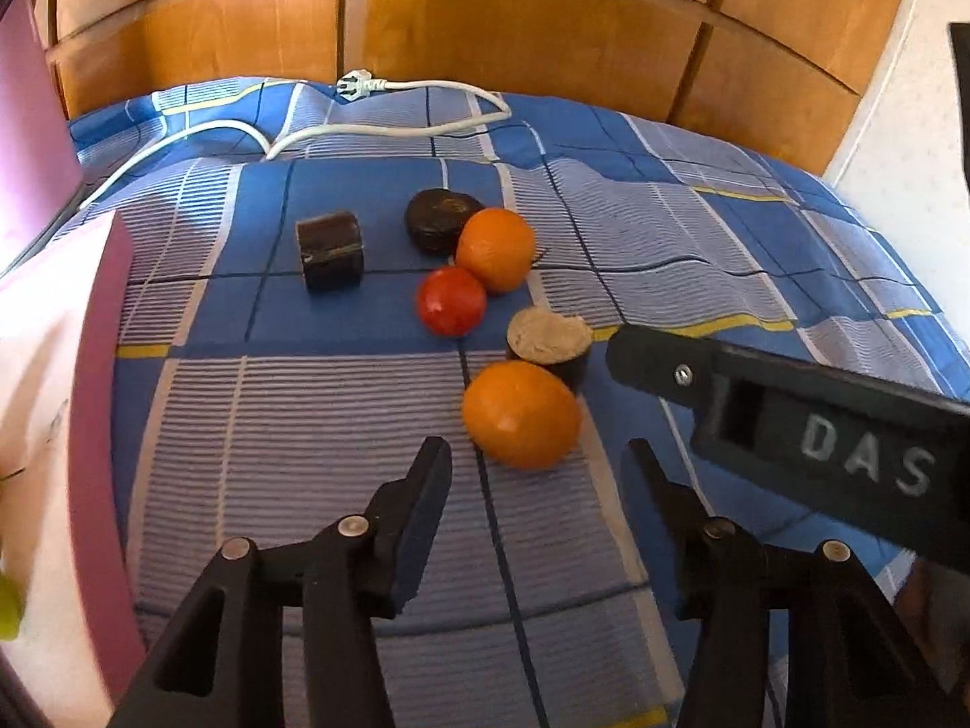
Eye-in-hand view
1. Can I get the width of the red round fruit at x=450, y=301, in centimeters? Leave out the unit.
2.8
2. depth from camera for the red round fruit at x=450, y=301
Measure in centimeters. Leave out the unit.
15.7
